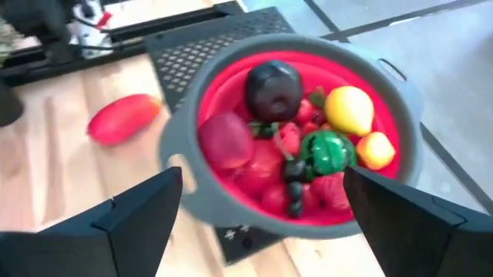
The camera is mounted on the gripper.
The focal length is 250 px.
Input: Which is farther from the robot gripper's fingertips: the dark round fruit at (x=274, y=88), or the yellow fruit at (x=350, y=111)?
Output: The yellow fruit
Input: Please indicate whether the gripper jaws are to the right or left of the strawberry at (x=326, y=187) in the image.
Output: Left
